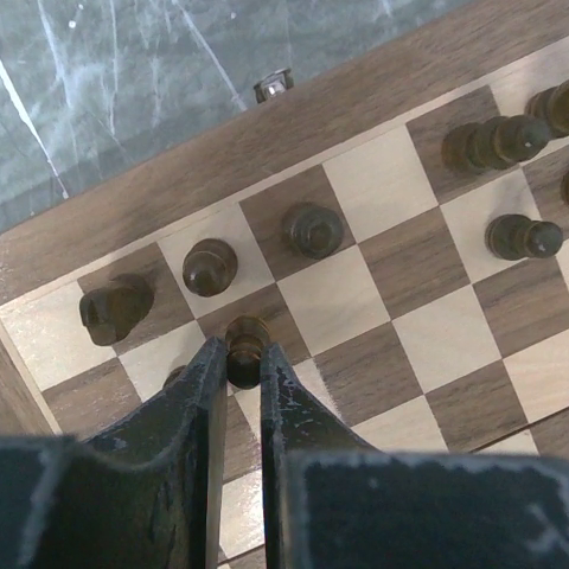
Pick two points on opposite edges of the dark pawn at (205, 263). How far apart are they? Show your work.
True size ≈ 1.4 cm
Endpoints: (191, 249), (228, 286)
Size in pixels = √((228 - 191)² + (286 - 249)²) = 52 px
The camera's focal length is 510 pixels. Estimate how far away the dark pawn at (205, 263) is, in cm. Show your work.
Distance = focal length × true size / size in pixels = 510 × 1.4 / 52 = 13.7 cm
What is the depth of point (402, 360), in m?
0.182
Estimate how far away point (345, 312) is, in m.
0.179
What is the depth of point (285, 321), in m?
0.179
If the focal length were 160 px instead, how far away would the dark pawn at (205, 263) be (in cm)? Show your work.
Distance = focal length × true size / size in pixels = 160 × 1.4 / 52 = 4.3 cm
